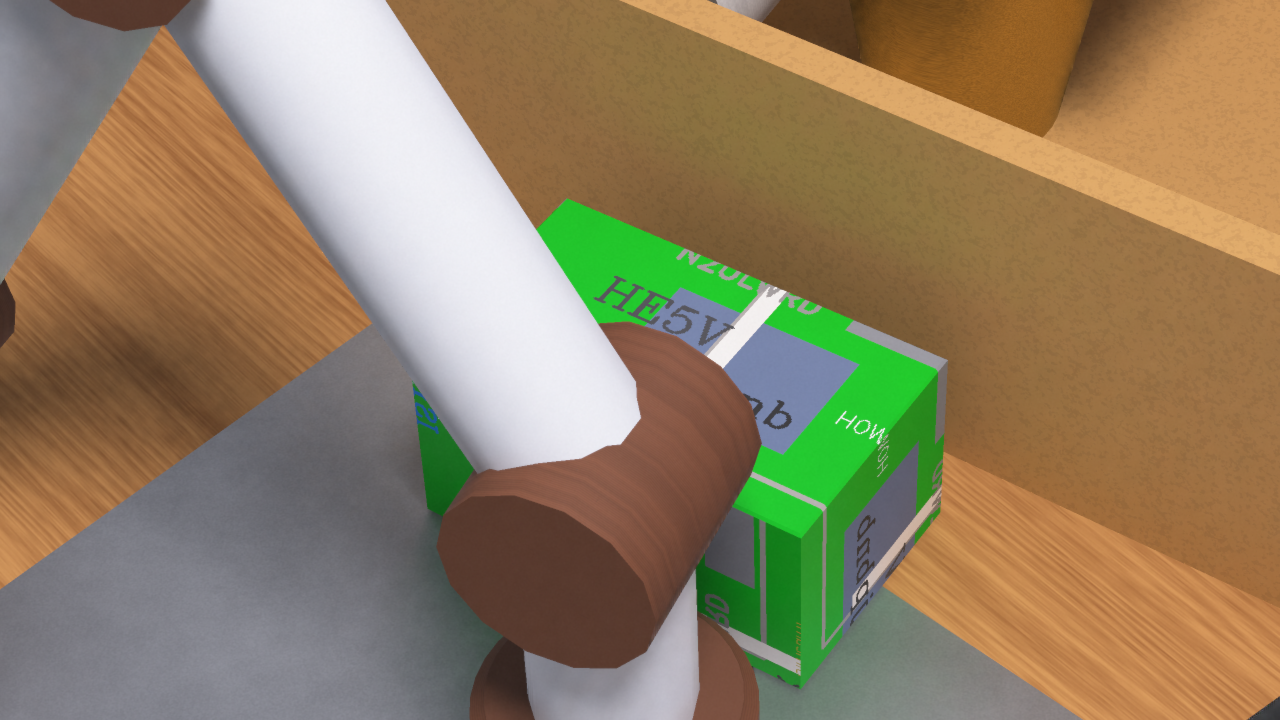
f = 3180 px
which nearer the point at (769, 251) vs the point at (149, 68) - the point at (769, 251)
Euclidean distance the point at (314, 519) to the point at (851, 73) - 20.3 cm
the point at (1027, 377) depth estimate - 88.6 cm
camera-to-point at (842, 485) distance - 83.5 cm
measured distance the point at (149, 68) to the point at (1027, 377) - 34.1 cm
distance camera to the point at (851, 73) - 86.5 cm
